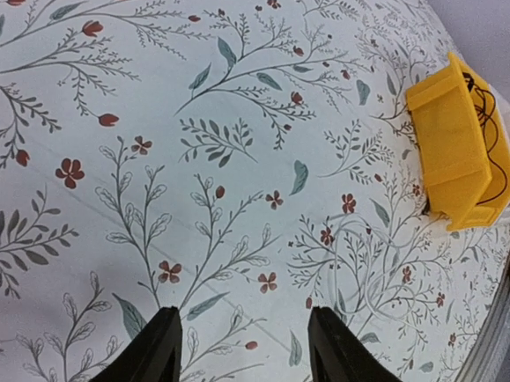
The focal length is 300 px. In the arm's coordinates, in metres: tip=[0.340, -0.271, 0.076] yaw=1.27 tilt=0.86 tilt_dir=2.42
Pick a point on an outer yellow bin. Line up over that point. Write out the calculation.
Outer yellow bin: at (461, 178)
Spot straight below the gripper: (189, 297)
Gap right in the picture ≈ 0.237 m
Gap up in the picture ≈ 0.085 m
Picture right, in the arm's axes = (cos(yaw), sin(yaw)) = (cos(1.27), sin(1.27)) = (0.296, 0.955)
Picture up, in the arm's axes = (-sin(yaw), cos(yaw)) = (-0.955, 0.296)
Move = gap right × picture right + gap up × picture up = 0.237 × (0.296, 0.955) + 0.085 × (-0.955, 0.296) = (-0.011, 0.251) m
Goal = tip + move = (0.340, -0.271) + (-0.011, 0.251) = (0.329, -0.020) m
Length of the move = √((-0.011)² + 0.251²) = 0.251 m
Lined up already (within 0.02 m)? 0.251 ≥ 0.02, so no
